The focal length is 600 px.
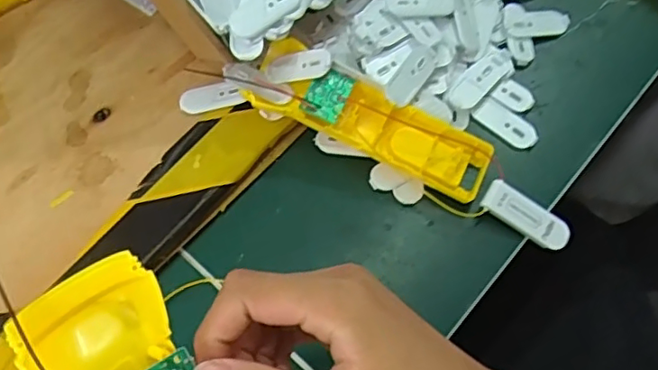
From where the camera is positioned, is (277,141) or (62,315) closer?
(62,315)

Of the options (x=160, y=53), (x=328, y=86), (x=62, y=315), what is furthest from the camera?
(x=160, y=53)

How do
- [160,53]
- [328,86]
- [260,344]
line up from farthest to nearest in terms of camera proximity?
[160,53]
[328,86]
[260,344]

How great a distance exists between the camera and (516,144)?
0.399 metres

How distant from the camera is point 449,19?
16.27 inches

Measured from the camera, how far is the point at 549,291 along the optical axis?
58.8 cm

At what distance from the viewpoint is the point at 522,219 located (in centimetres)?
37.2

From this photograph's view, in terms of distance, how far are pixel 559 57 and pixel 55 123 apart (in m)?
0.354

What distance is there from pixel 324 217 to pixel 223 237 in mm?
67

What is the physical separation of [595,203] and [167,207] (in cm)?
80.1

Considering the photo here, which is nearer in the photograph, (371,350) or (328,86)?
(371,350)

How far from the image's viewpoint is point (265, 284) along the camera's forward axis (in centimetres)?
23.2

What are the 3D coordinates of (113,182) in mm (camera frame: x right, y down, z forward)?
(-140, -1, 389)

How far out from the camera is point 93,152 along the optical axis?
39.9 cm

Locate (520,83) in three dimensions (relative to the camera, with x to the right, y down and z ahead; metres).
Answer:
(0.133, -0.070, 0.414)

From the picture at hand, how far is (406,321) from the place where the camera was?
0.237 meters

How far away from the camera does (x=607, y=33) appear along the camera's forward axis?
17.14 inches

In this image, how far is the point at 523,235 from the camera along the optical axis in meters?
0.375

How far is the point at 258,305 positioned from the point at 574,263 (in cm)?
45.7

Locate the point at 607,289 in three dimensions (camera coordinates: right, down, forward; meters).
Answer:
(0.272, 0.102, 0.583)

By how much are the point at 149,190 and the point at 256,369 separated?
0.195 metres

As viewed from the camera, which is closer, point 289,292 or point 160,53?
point 289,292
